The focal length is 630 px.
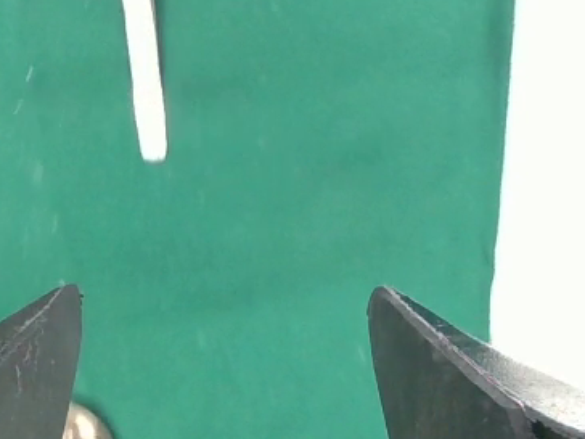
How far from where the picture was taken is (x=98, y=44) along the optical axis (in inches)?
8.87

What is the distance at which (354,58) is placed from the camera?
237 millimetres

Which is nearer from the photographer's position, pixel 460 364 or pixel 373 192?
pixel 460 364

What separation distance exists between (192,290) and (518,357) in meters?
0.152

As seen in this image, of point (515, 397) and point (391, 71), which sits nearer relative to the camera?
point (515, 397)

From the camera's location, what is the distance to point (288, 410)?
297mm

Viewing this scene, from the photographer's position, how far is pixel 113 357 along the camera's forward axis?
27.7cm

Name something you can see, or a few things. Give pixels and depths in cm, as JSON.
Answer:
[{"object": "slim silver instrument", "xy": [137, 8], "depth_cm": 22.2}]

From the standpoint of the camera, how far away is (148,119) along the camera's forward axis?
0.780 ft

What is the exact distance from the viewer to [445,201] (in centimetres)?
26.3

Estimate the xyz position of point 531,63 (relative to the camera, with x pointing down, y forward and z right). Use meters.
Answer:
(-0.058, 0.246, 0.089)

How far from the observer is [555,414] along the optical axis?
78 mm

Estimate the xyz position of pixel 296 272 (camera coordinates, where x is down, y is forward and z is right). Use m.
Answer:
(0.022, 0.269, 0.001)

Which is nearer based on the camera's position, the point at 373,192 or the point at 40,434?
the point at 40,434

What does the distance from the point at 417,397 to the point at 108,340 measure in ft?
0.631

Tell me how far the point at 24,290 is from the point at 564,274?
0.763 ft

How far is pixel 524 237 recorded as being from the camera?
0.275m

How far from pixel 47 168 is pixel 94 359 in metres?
0.091
